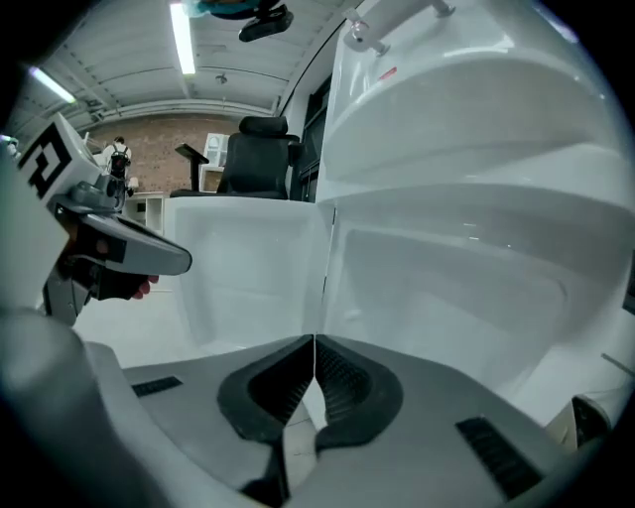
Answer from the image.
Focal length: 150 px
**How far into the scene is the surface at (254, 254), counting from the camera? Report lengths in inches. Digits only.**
9.8

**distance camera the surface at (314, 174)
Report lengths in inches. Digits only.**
67.4

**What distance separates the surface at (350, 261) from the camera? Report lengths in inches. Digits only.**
8.1

